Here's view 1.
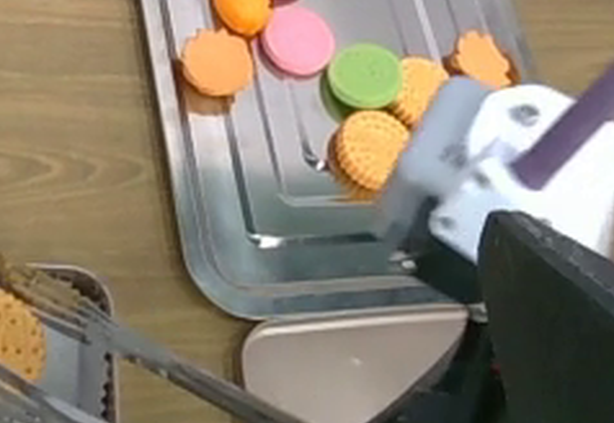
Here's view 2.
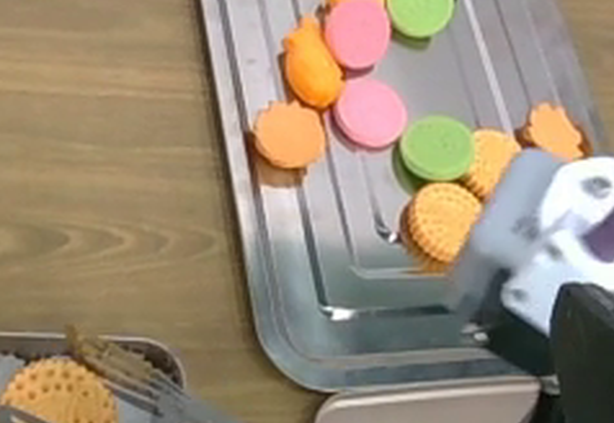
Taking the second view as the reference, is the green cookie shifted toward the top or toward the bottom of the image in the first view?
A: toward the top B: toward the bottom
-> A: toward the top
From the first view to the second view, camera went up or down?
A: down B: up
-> B: up
